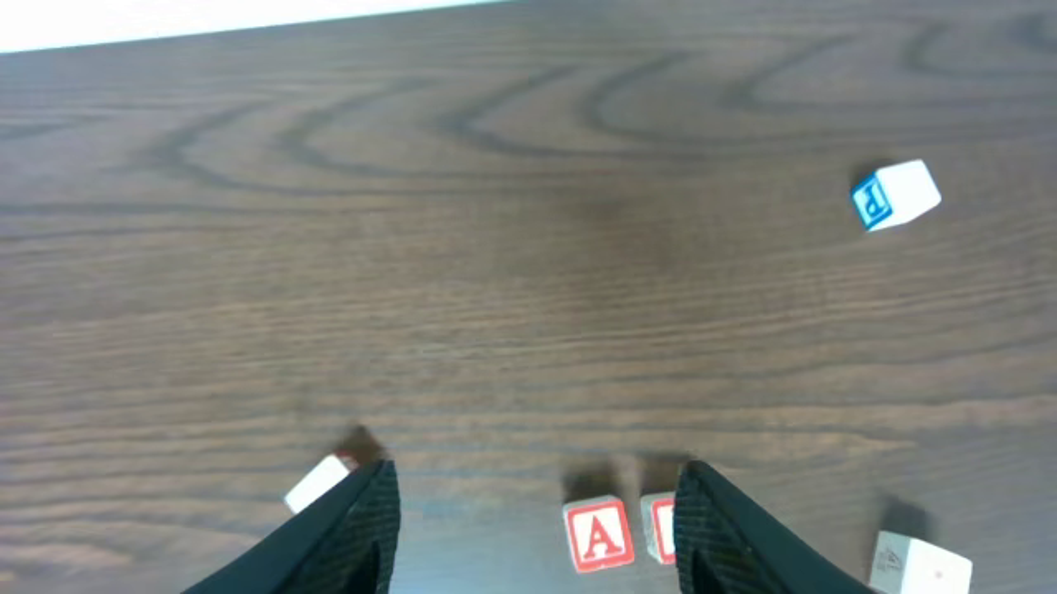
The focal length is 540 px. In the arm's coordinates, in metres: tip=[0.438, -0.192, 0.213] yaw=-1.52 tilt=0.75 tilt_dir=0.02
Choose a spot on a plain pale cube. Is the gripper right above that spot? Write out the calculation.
Plain pale cube: pixel (321, 472)
Where the gripper would land: (518, 469)
Gap right in the picture ≈ -0.102 m
Gap up in the picture ≈ -0.002 m
Picture right, in the arm's axes = (cos(yaw), sin(yaw)) = (cos(-1.52), sin(-1.52)) = (0.051, -0.999)
Picture up, in the arm's axes = (-sin(yaw), cos(yaw)) = (0.999, 0.051)
Move = gap right × picture right + gap up × picture up = -0.102 × (0.051, -0.999) + (-0.002) × (0.999, 0.051) = (-0.007, 0.102) m
New position = tip + move = (0.438, -0.192) + (-0.007, 0.102) = (0.431, -0.090) m
Distance to move = √((-0.007)² + 0.102²) = 0.102 m
Lined up (within 0.02 m)? 0.102 ≥ 0.02, so no
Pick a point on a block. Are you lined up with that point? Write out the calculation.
Block: pixel (897, 195)
Where the gripper would land: (518, 469)
Gap right in the picture ≈ 0.227 m
Gap up in the picture ≈ 0.160 m
Picture right, in the arm's axes = (cos(yaw), sin(yaw)) = (cos(-1.52), sin(-1.52)) = (0.051, -0.999)
Picture up, in the arm's axes = (-sin(yaw), cos(yaw)) = (0.999, 0.051)
Move = gap right × picture right + gap up × picture up = 0.227 × (0.051, -0.999) + 0.160 × (0.999, 0.051) = (0.171, -0.219) m
New position = tip + move = (0.438, -0.192) + (0.171, -0.219) = (0.609, -0.411) m
Distance to move = √(0.171² + (-0.219)²) = 0.278 m
Lined up (within 0.02 m)? 0.278 ≥ 0.02, so no
